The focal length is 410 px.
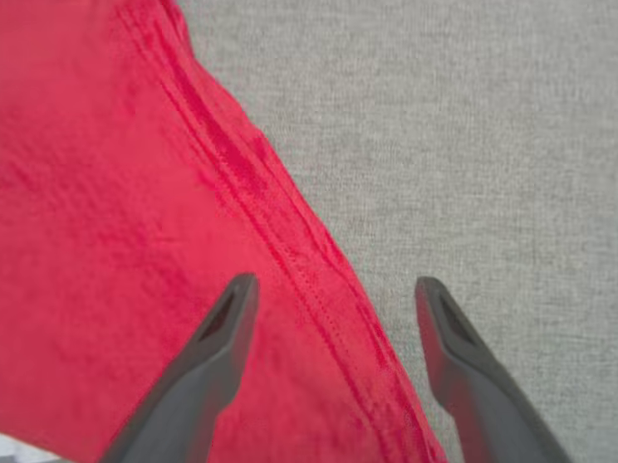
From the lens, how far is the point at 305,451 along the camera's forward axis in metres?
0.15

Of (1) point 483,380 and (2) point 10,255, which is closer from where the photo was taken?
(1) point 483,380

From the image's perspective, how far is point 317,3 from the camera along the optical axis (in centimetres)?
17.7

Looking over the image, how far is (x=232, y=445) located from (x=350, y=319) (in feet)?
0.21

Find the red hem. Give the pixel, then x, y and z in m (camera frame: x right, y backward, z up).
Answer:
(255,202), at (-0.021, -0.162, 0.011)

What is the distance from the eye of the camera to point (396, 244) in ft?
0.51

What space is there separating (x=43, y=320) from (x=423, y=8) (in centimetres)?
20.0

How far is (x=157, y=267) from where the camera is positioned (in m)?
0.16

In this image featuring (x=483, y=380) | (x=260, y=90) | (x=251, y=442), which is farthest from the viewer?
(x=260, y=90)

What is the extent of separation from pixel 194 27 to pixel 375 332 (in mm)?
147

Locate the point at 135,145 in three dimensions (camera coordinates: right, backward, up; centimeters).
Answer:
(-7.1, -17.1, 3.5)

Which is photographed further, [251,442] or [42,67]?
[42,67]

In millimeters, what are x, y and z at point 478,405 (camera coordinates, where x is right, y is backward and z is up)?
(30, -70, -31)

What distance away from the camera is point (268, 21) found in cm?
17.7

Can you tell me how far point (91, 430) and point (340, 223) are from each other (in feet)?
0.40

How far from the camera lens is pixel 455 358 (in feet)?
0.26

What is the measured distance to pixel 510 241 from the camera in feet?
0.50

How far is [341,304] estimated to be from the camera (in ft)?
0.50
